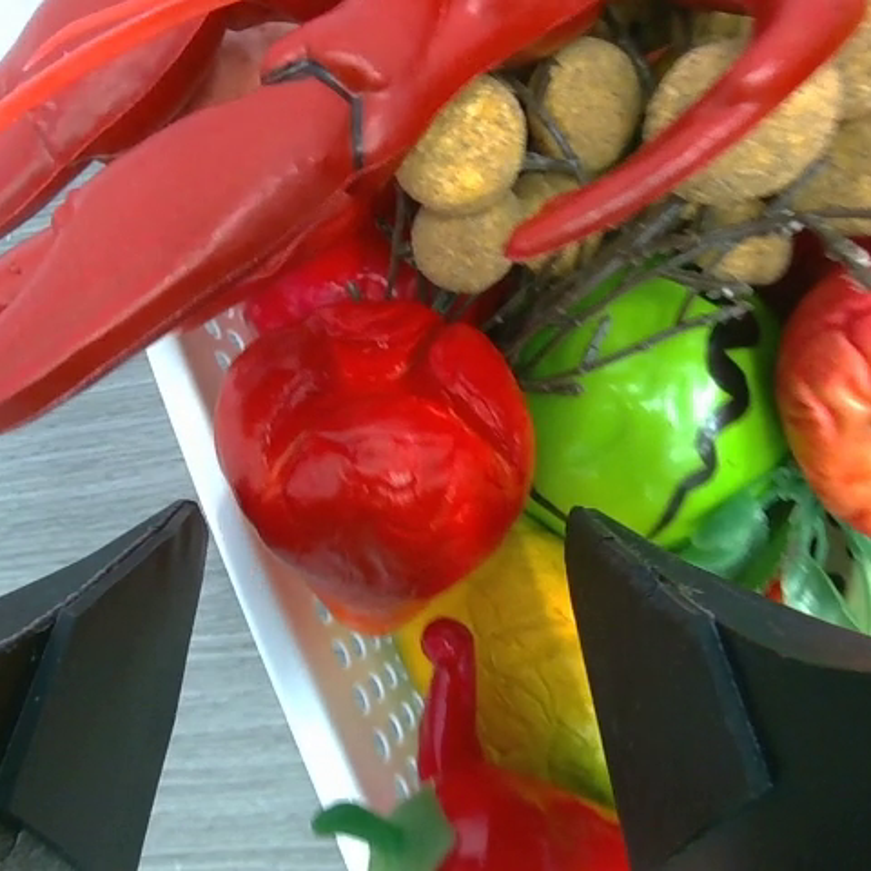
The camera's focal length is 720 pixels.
Operator: Is the white basket at pixel x=278, y=619 found on the right side of the jaws from the camera's view? Return a boolean.
Robot: false
Operator: Where does the green pepper at pixel x=639, y=418 sit laterally compared with the fingertips?
Robot: 5.5 cm right
Operator: Tell me how much farther the gripper must advance to line up with the green pepper at pixel x=639, y=418.
Robot: about 2.1 cm
Operator: How far left or right of the fingertips is the red pepper at pixel x=530, y=837?
Robot: 2.6 cm right
Operator: lateral offset of the red lobster at pixel x=187, y=182 from the gripper fingers?
Robot: 2.7 cm left
Operator: How far is it from the fingertips to the red tomato at pixel x=369, y=456?
Robot: about 3.8 cm
